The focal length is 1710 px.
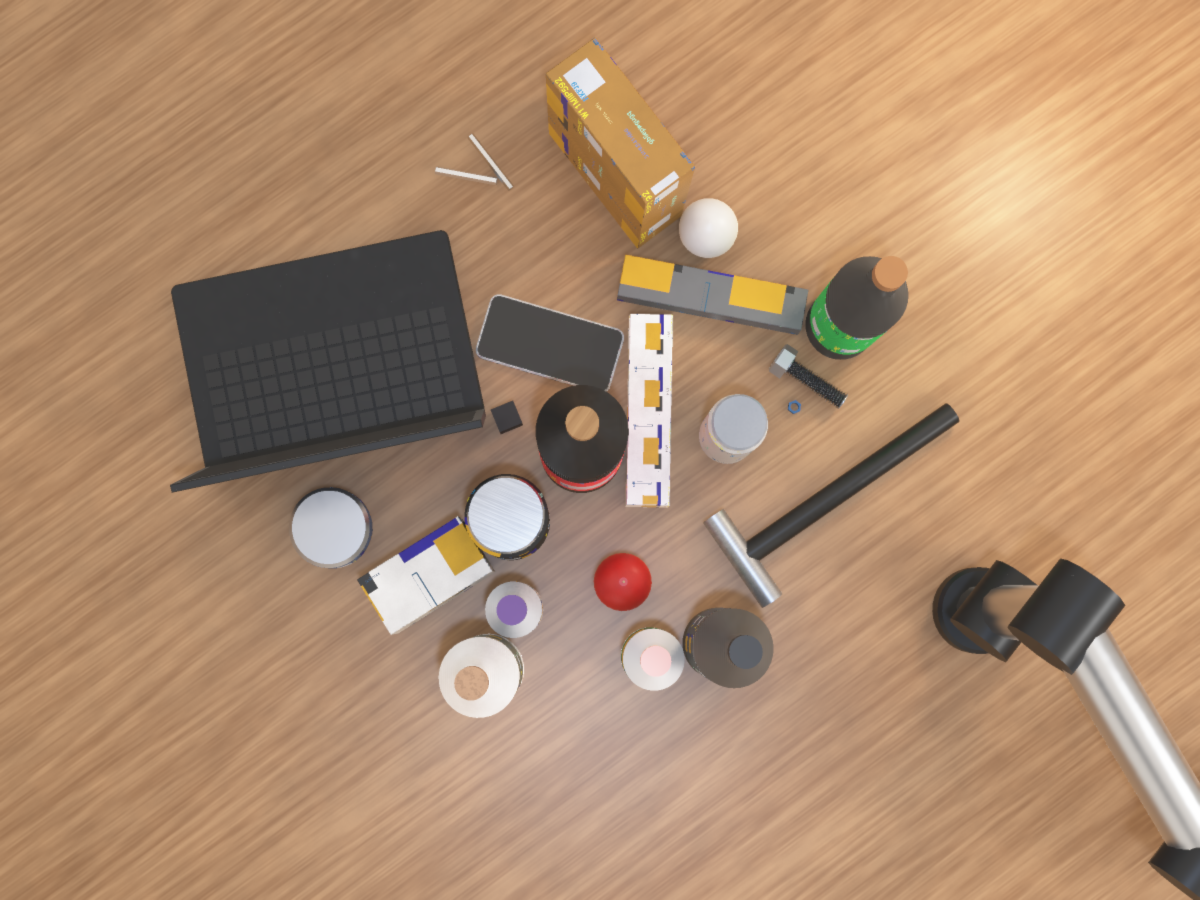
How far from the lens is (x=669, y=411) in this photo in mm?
1799

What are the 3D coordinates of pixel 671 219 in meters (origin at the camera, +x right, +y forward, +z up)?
(0.077, 1.832, 0.247)

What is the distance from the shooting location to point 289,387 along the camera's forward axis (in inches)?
71.81

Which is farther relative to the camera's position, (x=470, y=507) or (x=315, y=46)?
(x=315, y=46)

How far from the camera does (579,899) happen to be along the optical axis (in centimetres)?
179.4

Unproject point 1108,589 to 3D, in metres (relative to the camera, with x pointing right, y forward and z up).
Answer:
(0.437, 1.467, -0.120)

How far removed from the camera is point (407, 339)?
1.830 m

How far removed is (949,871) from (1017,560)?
33.7 cm

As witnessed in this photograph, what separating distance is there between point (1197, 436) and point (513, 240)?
77.1 cm

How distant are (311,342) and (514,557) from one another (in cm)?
33.4

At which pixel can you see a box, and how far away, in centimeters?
(617,143), 164.5 centimeters

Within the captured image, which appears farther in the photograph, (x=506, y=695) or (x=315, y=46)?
(x=315, y=46)

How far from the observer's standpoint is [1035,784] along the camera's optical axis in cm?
181.1

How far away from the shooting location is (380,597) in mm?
1744

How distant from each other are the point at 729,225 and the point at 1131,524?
0.540m

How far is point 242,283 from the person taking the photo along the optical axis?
1.834m

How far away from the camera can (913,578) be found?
71.99 inches
